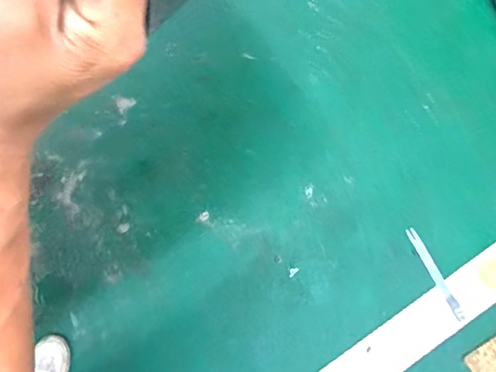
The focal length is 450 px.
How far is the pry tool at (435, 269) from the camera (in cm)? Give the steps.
Edge pixels: (408, 229), (463, 322)
Actual span across the view ≈ 25.7 cm
Apparent span = √((463 − 408)² + (322 − 229)²) = 108 px
Distance = focal length × actual span / apparent span = 450 × 25.7 / 108 = 107.1 cm
